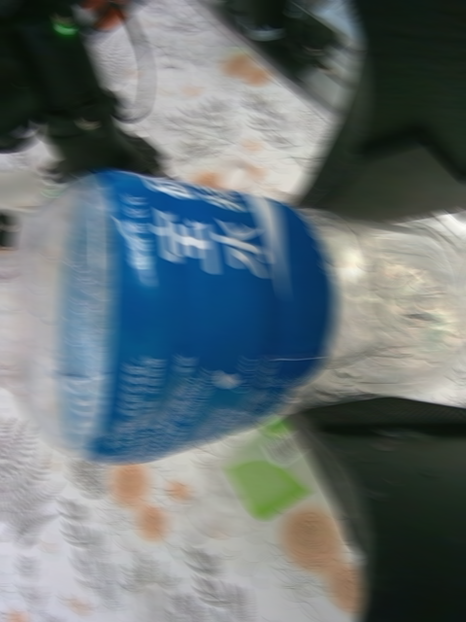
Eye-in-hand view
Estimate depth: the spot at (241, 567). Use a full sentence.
By my estimate, the spot at (241, 567) is 30.8 cm from the camera.
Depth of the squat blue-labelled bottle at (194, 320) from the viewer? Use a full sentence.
The photo places the squat blue-labelled bottle at (194, 320) at a depth of 6.3 cm.
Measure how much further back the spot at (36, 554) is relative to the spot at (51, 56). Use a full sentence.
In this image, the spot at (36, 554) is behind the spot at (51, 56) by roughly 13.3 cm.
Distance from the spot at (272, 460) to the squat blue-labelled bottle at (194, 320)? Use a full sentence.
The spot at (272, 460) lies at a distance from the squat blue-labelled bottle at (194, 320) of about 23.4 cm.
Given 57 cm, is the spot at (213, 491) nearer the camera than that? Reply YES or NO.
YES
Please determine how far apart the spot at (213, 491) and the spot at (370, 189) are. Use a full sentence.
The spot at (213, 491) and the spot at (370, 189) are 27.5 cm apart.
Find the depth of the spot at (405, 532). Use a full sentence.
The spot at (405, 532) is at a depth of 5.5 cm.
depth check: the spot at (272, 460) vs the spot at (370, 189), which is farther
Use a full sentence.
When the spot at (272, 460) and the spot at (370, 189) are compared by camera distance, the farther is the spot at (272, 460).
